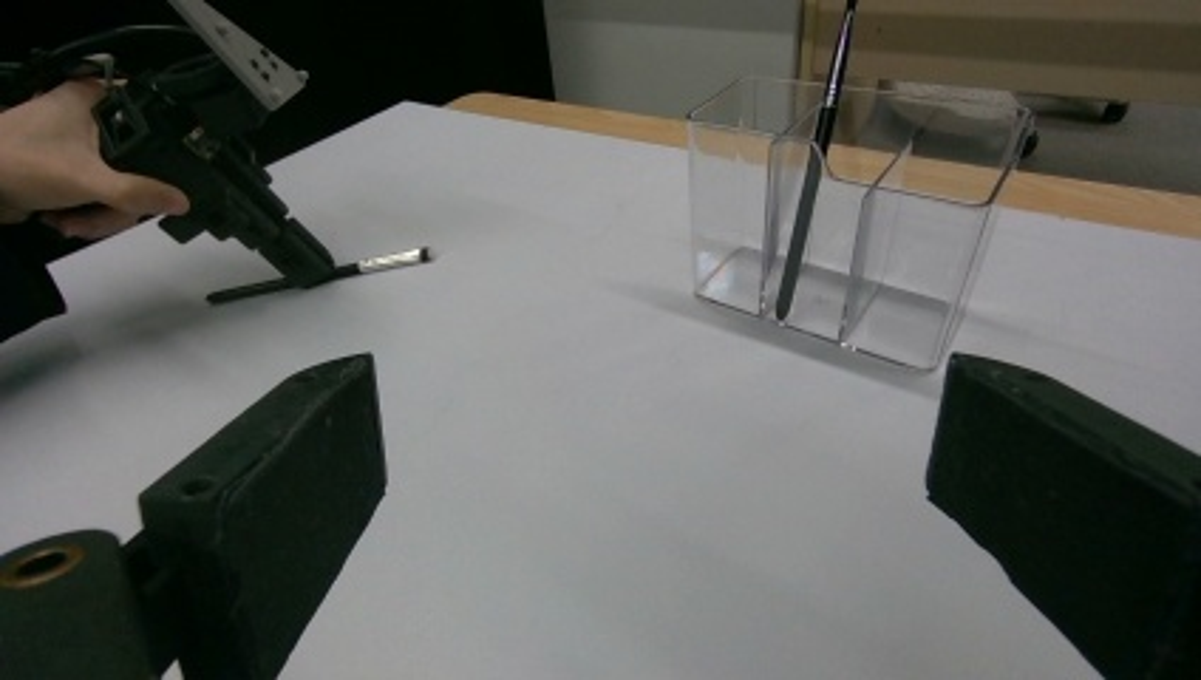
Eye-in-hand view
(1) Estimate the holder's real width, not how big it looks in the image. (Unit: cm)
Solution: about 12.7 cm
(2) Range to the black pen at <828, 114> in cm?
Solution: about 28.1 cm
